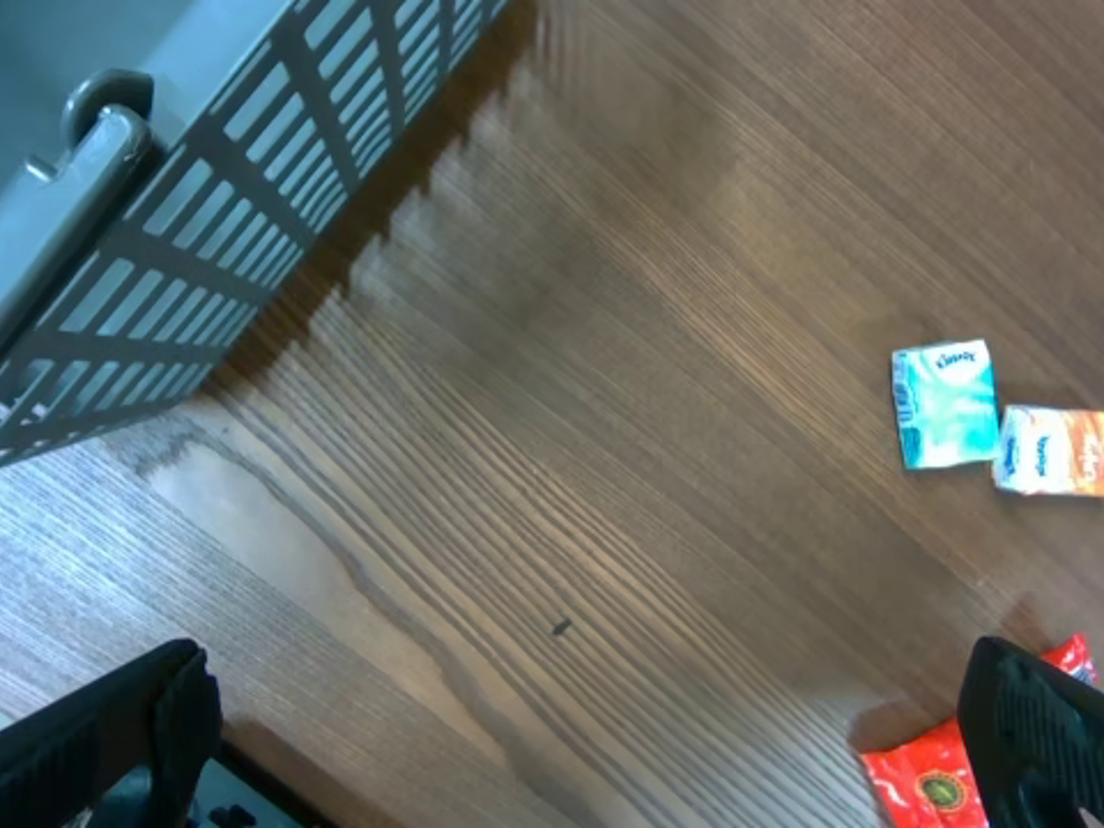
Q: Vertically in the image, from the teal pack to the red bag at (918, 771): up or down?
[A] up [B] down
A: B
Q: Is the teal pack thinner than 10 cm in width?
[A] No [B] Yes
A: B
